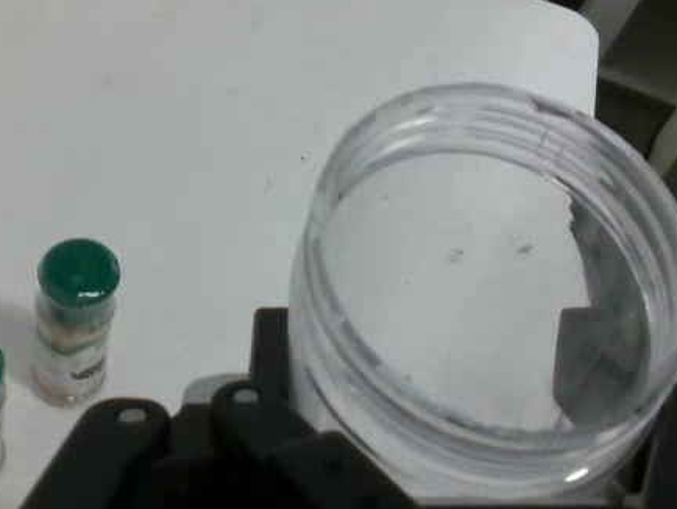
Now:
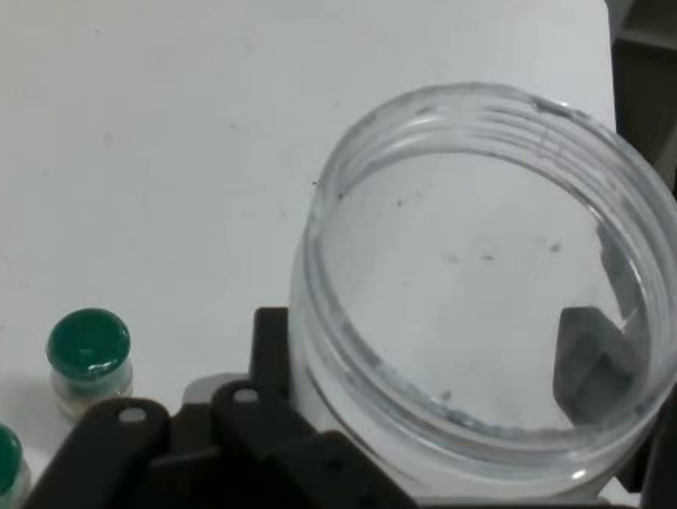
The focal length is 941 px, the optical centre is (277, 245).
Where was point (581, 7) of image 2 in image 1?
[572, 33]
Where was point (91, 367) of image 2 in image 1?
[80, 295]
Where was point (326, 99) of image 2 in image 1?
[323, 81]
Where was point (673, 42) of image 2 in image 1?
[646, 86]
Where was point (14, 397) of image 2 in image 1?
out of view
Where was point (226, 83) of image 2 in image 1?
[229, 51]
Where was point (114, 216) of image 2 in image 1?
[105, 161]
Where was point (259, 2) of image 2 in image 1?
out of view
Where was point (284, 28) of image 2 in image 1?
[291, 7]
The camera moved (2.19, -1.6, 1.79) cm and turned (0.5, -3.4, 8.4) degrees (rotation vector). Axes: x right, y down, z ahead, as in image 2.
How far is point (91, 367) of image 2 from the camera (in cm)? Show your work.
In image 1: (80, 295)
Lens distortion: small
With the camera's turn undone = (80, 295) rotated by (-0.5, 3.4, -8.4) degrees = (147, 327)
Shift in x = 147 - 91 = 56 px
Pixels from centre = 147 - 277 = -130 px
Depth = (focal length * move right - pixels from centre * move ahead) / shift = (941 * 2.19 - (-130) * 1.79) / 56 = (2060.79 - (-232.7)) / 56 = 2293.49 / 56 = 41.0 cm
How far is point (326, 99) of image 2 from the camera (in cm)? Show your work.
In image 1: (323, 81)
Lens distortion: small
With the camera's turn undone = (323, 81) rotated by (-0.5, 3.4, -8.4) degrees = (355, 80)
Shift in x = 355 - 326 = 29 px
Pixels from centre = 355 - 277 = 78 px
Depth = (focal length * move right - pixels from centre * move ahead) / shift = (941 * 2.19 - 78 * 1.79) / 29 = (2060.79 - 139.62) / 29 = 1921.17 / 29 = 66.2 cm
